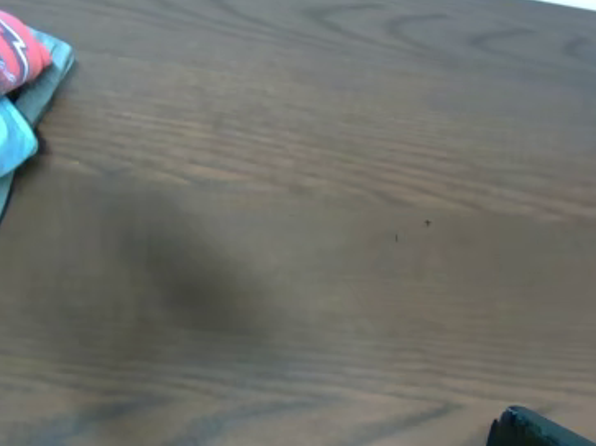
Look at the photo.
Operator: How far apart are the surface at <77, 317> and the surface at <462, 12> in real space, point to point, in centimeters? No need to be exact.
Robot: It comes to 58 centimeters.
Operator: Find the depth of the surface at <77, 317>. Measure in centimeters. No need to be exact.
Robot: It's 36 centimeters away.
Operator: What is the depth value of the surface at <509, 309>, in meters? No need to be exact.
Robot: I'd estimate 0.47 meters.
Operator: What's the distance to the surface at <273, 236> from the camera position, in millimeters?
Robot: Approximately 445 millimeters.
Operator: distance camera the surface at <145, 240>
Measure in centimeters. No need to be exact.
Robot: Its depth is about 41 centimeters.
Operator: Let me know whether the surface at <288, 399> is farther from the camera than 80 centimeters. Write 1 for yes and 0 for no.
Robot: 0
